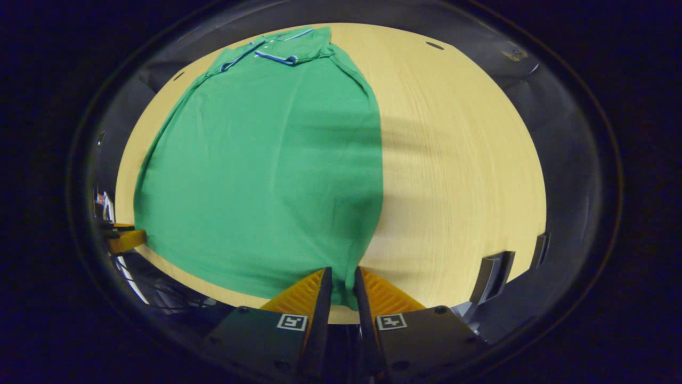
* **the surface at x=285, y=304 observed depth:** 8.2cm
* **depth order the surface at x=331, y=277 vs the surface at x=328, y=74 - farther:** The surface at x=328, y=74
* **depth reading for the shirt at x=266, y=160:** 14.8cm
* **the surface at x=284, y=217 observed depth:** 14.3cm
